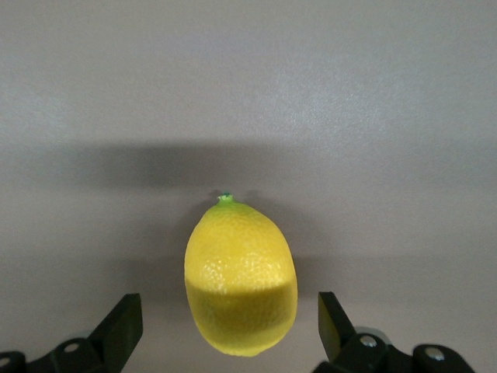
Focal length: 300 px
Tell me how wide the lemon at x=241, y=279 is. Write numbers in words.
Six centimetres.

What size is the lemon at x=241, y=279 along its longest edge? Write numbers in words.
Nine centimetres.

